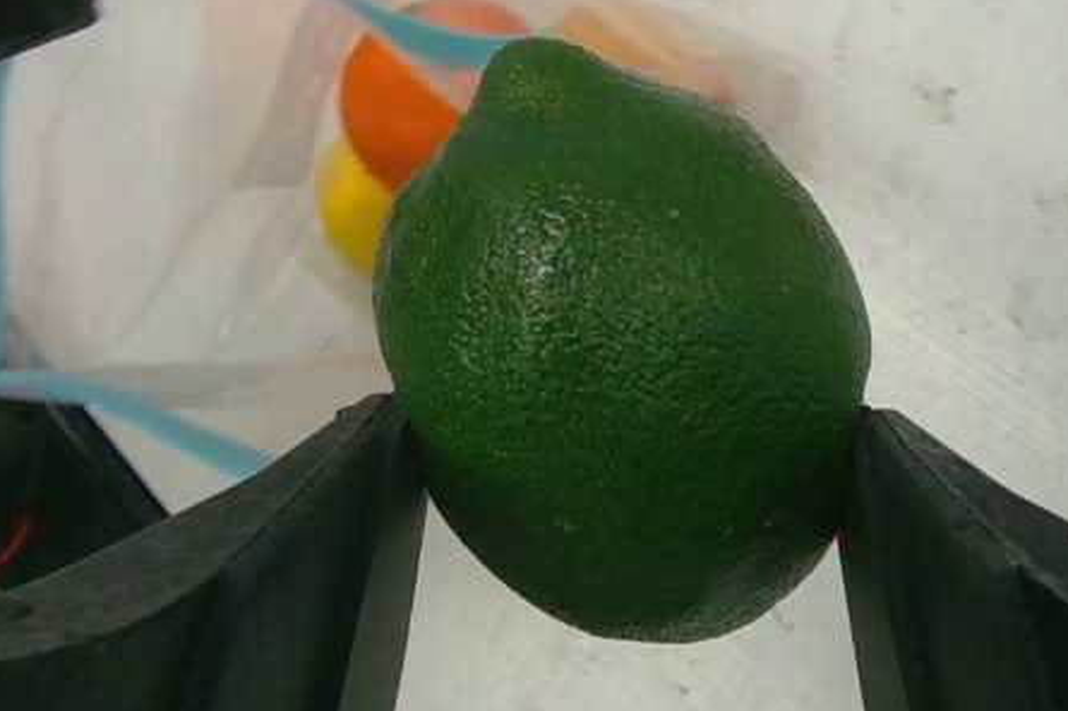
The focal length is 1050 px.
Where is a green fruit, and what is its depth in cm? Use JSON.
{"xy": [627, 332], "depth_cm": 11.9}
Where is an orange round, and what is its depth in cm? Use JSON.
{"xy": [402, 121], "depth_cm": 33.4}
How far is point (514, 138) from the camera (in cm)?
12.6
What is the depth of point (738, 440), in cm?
12.3
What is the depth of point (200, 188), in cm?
51.7
